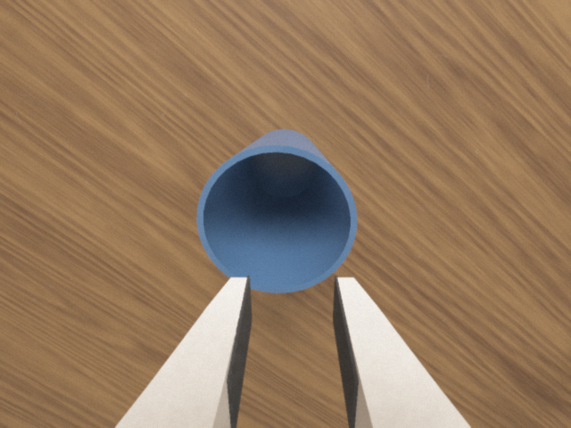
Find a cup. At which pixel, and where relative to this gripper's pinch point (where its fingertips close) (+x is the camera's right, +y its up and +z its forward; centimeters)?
(277, 215), offset (-0.7, 2.4, 14.8)

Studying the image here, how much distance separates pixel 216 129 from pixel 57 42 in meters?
0.117

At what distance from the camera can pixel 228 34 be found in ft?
0.827

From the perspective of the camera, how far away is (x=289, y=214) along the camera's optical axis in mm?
263

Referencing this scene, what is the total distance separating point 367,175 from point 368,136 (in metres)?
0.028

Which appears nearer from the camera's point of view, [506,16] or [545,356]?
[506,16]

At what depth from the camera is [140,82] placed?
0.869ft

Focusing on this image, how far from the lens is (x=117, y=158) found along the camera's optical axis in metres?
0.285

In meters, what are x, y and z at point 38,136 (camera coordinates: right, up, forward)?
(-0.178, 0.056, 0.281)

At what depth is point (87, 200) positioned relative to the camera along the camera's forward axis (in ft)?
0.977

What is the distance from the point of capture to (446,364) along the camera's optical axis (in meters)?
0.347

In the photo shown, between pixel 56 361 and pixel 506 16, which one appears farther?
pixel 56 361

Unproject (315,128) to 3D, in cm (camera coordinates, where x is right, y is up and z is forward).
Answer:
(2.1, 6.0, 27.3)

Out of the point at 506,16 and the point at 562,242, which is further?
the point at 562,242

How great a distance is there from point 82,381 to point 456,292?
0.348 metres

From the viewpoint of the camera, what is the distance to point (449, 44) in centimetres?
25.1

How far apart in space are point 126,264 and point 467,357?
30.4 cm

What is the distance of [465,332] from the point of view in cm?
33.3
